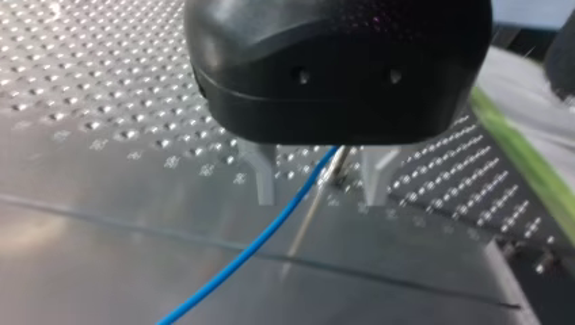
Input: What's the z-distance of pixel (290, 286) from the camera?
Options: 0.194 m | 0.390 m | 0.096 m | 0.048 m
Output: 0.194 m
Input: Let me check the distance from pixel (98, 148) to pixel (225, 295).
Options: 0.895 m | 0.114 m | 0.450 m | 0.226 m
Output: 0.114 m
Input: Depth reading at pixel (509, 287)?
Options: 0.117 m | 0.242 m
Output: 0.242 m
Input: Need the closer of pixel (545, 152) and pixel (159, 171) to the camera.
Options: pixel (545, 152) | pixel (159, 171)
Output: pixel (159, 171)
